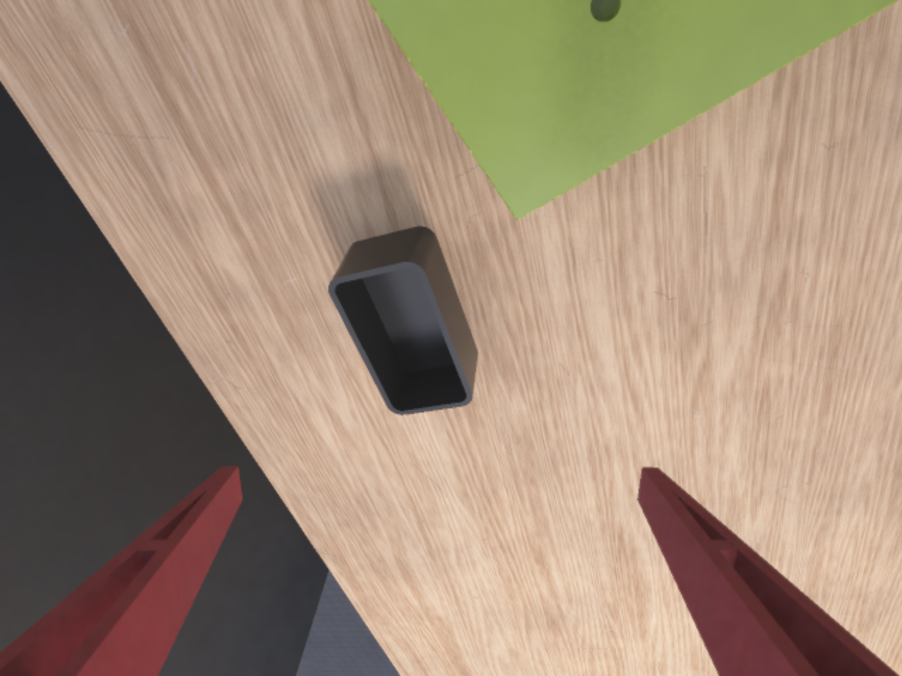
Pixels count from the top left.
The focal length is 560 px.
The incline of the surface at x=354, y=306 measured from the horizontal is 90°.
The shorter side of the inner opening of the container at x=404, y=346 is 32 mm.
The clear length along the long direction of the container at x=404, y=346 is 63 mm.
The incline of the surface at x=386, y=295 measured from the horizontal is 0°.
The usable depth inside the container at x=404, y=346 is 25 mm.
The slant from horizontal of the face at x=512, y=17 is 0°.
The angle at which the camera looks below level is 52°.
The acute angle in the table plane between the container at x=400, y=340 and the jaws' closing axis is 71°.
